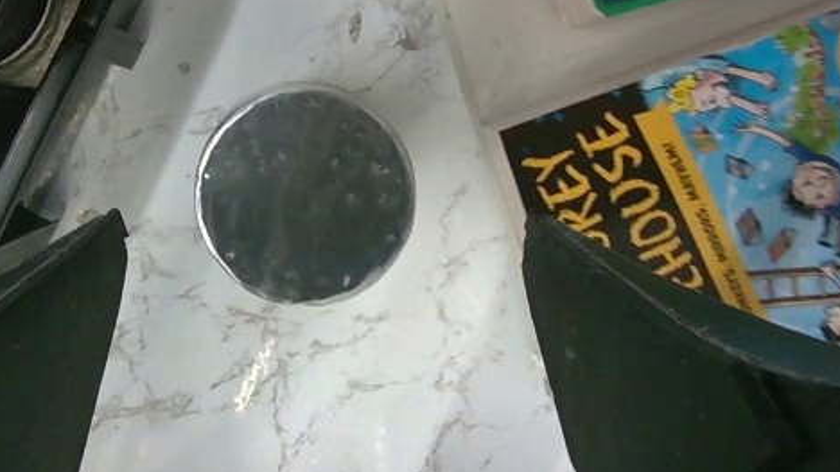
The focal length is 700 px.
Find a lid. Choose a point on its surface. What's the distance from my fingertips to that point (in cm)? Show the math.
Where the fingertips would meet: pixel (323, 236), depth ~ 14.9 cm
Lid: pixel (306, 194), depth ~ 17.8 cm
Ahead = object depth - fingertip depth = 17.8 - 14.9 = 2.9 cm
Right of the fingertips ~ -0.5 cm
Down from the fingertips ~ -0.6 cm
Total distance = sqrt(ahead**2 + right**2 + down**2) = sqrt(2.9**2 + (-0.5)**2 + (-0.6)**2) = 3.0 cm
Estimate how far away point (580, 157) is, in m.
0.241
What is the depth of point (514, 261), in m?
0.336
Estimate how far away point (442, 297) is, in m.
0.336
